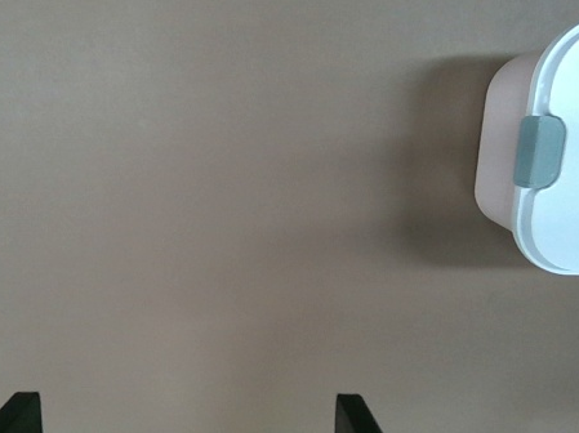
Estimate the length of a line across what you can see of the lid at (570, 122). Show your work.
Actual span ≈ 22.6 cm
Endpoints: (570, 30), (570, 273)
Span in the image = 273 - 30 = 243 px
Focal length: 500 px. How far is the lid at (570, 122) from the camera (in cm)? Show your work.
Depth = focal length * actual span / span in the image = 500 * 22.6 / 243 = 46.5 cm
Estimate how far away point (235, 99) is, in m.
0.59
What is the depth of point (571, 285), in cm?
64.2
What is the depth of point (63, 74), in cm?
58.1
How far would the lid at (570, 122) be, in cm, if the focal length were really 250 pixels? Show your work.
Depth = focal length * actual span / span in the image = 250 * 22.6 / 243 = 23.3 cm
